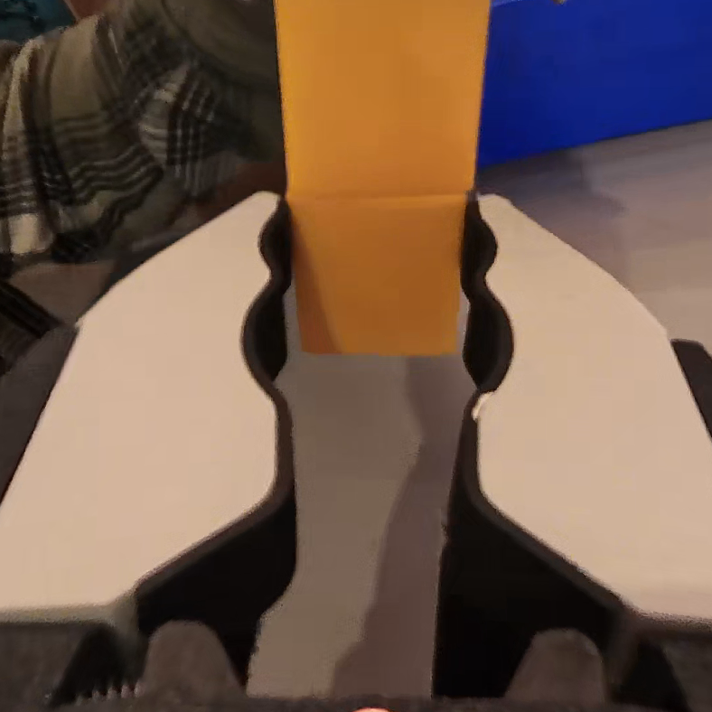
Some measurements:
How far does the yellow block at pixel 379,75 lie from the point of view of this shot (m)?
That's 0.103 m.
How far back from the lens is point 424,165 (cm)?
Estimated at 11.4 cm.
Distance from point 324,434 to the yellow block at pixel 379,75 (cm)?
Roughly 23.9 cm.
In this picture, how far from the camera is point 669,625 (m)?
It's 0.065 m away.
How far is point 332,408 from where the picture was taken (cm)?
It's 33.8 cm away.
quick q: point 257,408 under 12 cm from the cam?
yes
